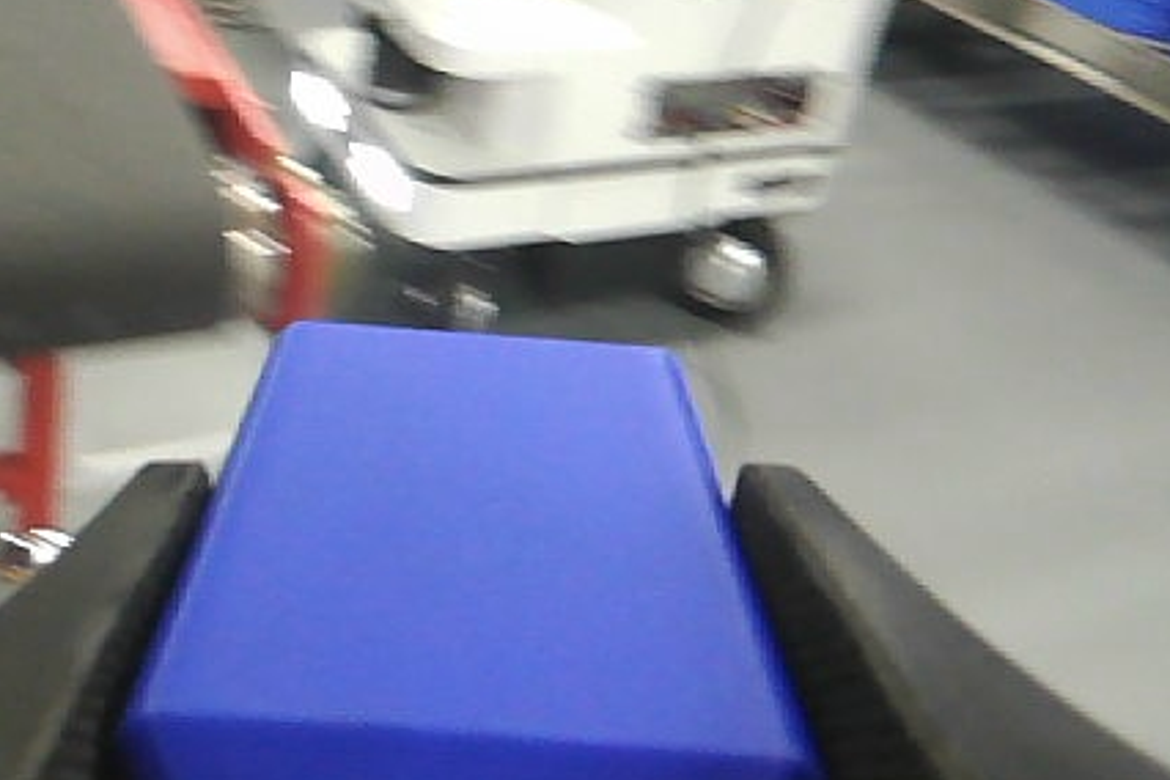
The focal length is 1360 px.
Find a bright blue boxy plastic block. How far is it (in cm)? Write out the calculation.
Location: (462, 682)
Opposite edges: (163, 626), (762, 626)
Size in pixels = 762 - 163 = 599 px
Actual size ≈ 4.3 cm
Depth = focal length × actual size / size in pixels = 1360 × 4.3 / 599 = 9.8 cm
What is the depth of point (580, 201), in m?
1.912
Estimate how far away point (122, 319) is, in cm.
68.2
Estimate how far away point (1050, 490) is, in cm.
195.4
